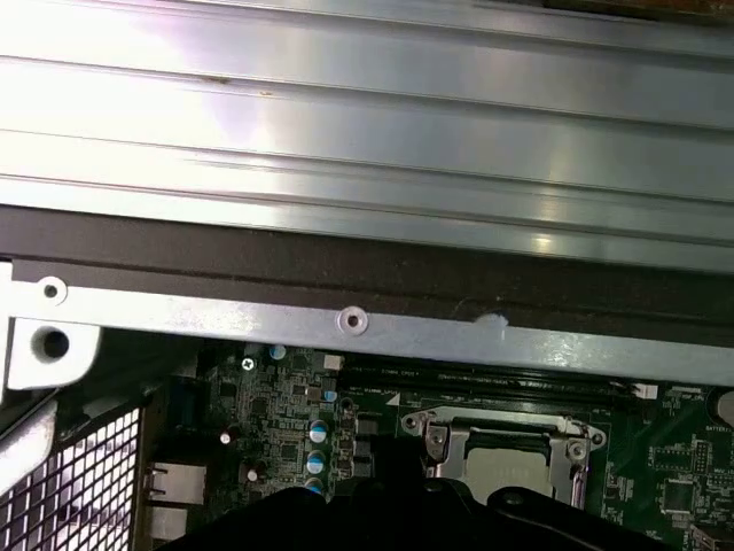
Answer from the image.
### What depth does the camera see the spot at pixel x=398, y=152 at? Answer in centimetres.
The camera depth at the spot at pixel x=398, y=152 is 25.1 centimetres.

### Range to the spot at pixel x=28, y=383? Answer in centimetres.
The camera depth at the spot at pixel x=28, y=383 is 7.7 centimetres.

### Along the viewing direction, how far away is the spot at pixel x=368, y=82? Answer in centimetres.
Looking through the camera, the spot at pixel x=368, y=82 is about 24.8 centimetres away.

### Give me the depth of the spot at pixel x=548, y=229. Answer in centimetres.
From where the picture was taken, the spot at pixel x=548, y=229 is about 25.5 centimetres away.

